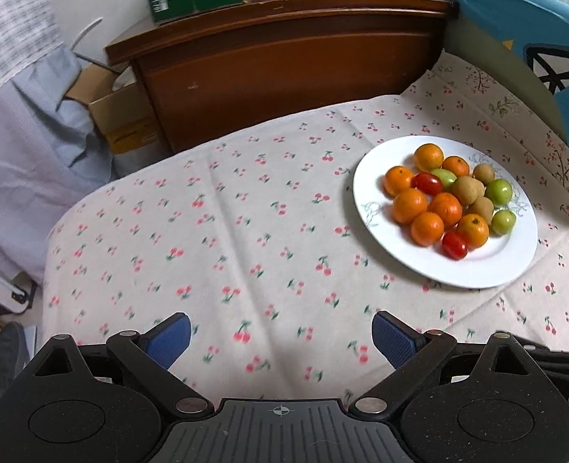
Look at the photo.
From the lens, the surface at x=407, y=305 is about 22.4 centimeters away.
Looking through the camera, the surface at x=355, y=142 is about 35.7 centimeters away.
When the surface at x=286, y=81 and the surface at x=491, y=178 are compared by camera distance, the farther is the surface at x=286, y=81.
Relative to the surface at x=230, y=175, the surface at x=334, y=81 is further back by 6.9 centimeters.
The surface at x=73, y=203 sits 48.6 centimeters from the camera.
